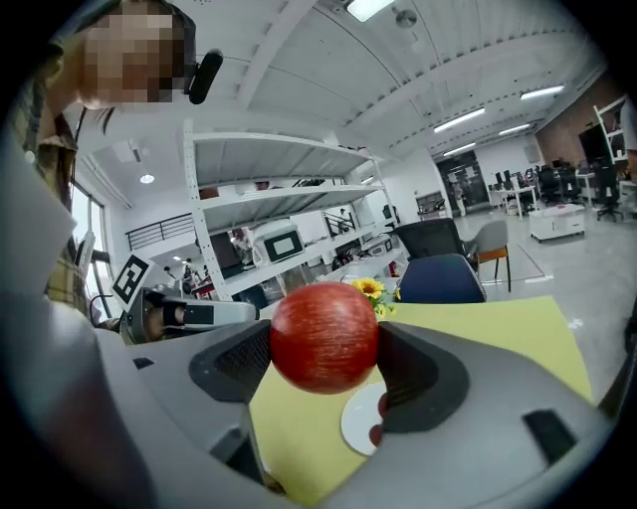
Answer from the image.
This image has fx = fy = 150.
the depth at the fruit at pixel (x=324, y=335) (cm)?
7.0
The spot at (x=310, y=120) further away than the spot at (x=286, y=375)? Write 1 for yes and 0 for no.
1
